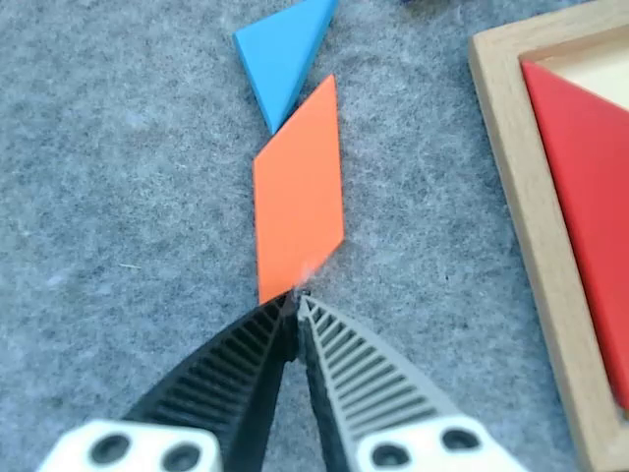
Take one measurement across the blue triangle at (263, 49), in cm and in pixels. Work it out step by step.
Physical size ~ 2.5 cm
Opposite edges: (232, 35), (309, 69)
Size in pixels = sqrt((309 - 232)**2 + (69 - 35)**2) = 84 px
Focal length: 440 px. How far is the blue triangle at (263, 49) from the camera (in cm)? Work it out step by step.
Distance = focal length * physical size / size in pixels = 440 * 2.5 / 84 = 13.1 cm
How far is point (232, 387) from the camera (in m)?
0.087
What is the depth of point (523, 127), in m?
0.119
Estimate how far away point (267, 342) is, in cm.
10.1
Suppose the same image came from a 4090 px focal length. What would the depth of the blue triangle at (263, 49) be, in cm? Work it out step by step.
Distance = focal length * physical size / size in pixels = 4090 * 2.5 / 84 = 121.7 cm
